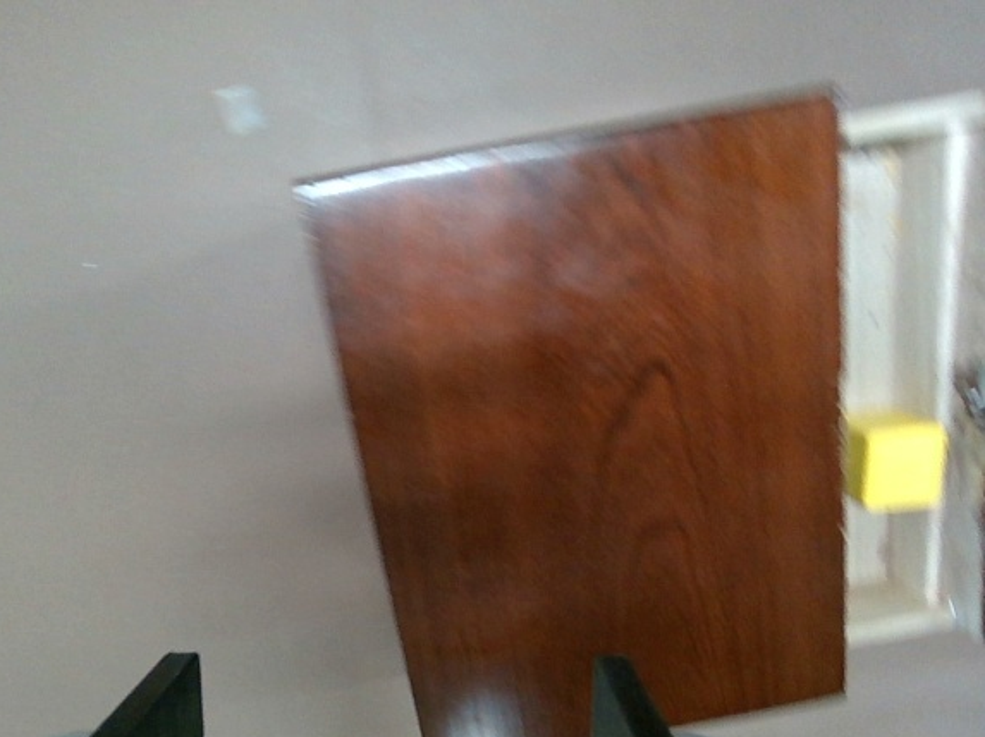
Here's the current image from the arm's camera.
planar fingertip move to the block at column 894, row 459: Right 28.8 centimetres, up 1.7 centimetres
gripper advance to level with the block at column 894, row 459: 24.2 centimetres
